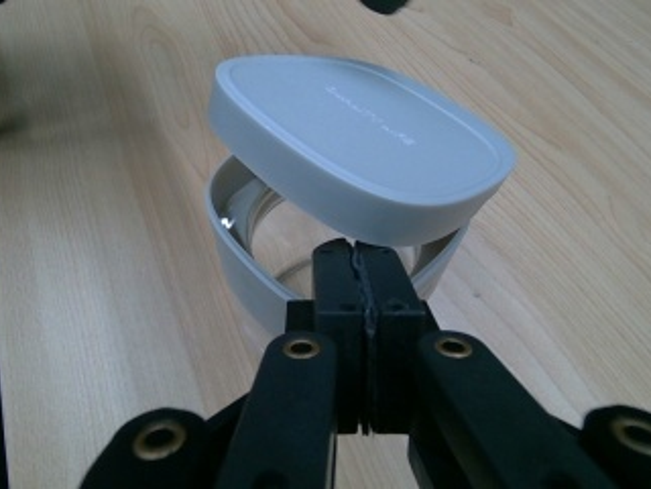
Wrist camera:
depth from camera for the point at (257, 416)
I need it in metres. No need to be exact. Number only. 0.06
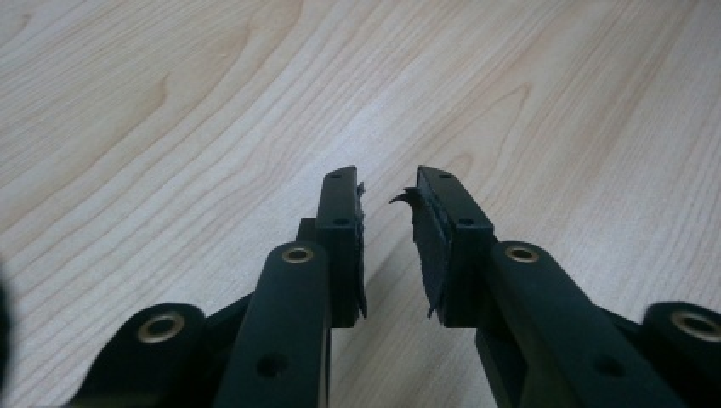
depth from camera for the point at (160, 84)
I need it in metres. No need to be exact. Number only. 0.17
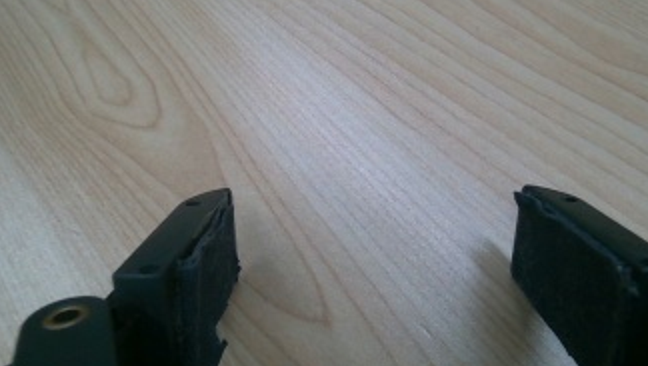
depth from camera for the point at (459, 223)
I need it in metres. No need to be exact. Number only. 0.11
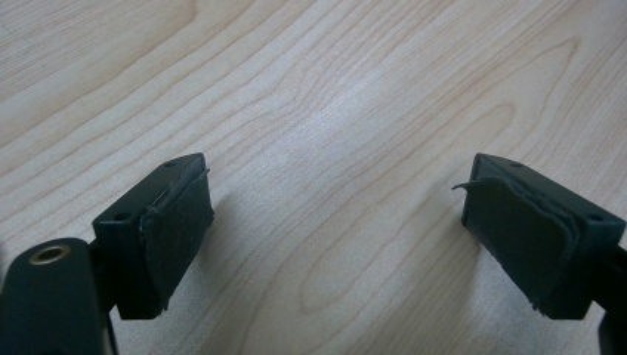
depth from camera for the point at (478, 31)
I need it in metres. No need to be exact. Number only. 0.14
